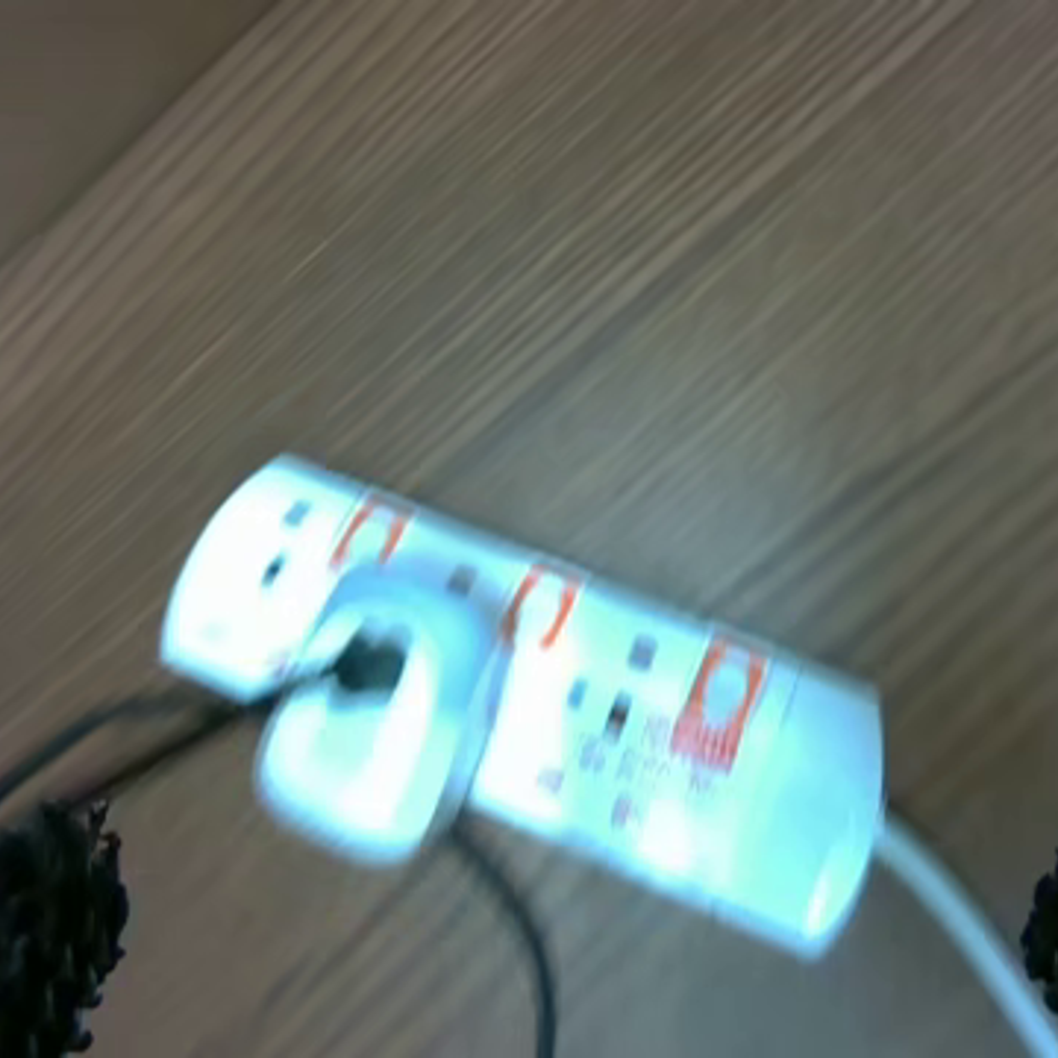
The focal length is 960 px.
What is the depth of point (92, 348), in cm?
32.3
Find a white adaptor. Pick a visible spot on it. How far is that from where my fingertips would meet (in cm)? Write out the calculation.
Where the fingertips would meet: pixel (597, 875), depth ≈ 9.5 cm
White adaptor: pixel (598, 718), depth ≈ 24.8 cm
Forward = object depth − fingertip depth = 24.8 − 9.5 = 15.3 cm
Right of the fingertips ≈ 0.0 cm
Down from the fingertips ≈ 1.6 cm
Distance = √(forward² + right² + down²) = √(15.3² + 0.0² + 1.6²) = 15.4 cm
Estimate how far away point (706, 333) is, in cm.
28.2
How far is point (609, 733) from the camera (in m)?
0.247
